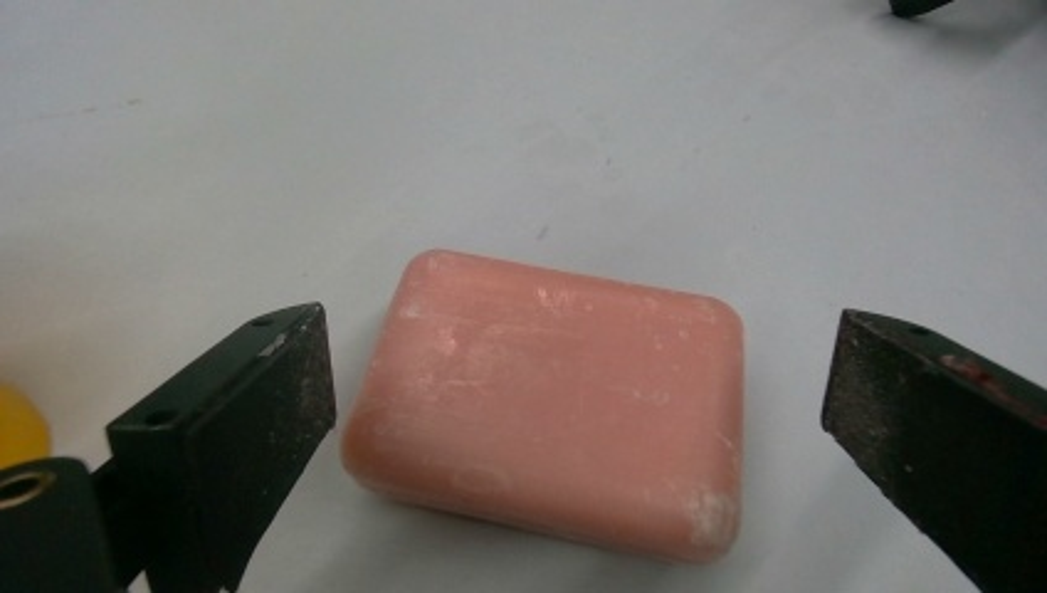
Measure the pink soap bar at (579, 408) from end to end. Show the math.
Physical size ≈ 7.4 cm
Edges: (370, 372), (739, 437)
Size in pixels = sqrt((739 - 370)^2 + (437 - 372)^2) = 375 px
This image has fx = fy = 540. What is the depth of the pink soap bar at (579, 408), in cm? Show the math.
Depth = focal length * physical size / size in pixels = 540 * 7.4 / 375 = 10.7 cm
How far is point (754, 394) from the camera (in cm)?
13.4
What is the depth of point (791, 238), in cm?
15.9
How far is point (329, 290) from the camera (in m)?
0.148
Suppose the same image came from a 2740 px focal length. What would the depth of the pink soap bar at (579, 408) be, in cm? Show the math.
Depth = focal length * physical size / size in pixels = 2740 * 7.4 / 375 = 54.1 cm
